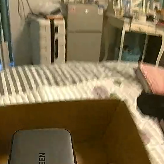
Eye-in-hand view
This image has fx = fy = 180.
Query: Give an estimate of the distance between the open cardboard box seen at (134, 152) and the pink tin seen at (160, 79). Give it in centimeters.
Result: 14.9 centimeters
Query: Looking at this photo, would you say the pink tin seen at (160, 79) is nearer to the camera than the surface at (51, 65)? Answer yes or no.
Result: yes
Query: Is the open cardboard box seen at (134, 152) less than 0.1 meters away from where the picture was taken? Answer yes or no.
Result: no
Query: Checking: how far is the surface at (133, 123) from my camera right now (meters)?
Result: 0.267 meters
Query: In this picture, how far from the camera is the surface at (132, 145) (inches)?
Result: 10.2 inches
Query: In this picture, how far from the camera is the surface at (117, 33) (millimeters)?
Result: 2157 millimeters
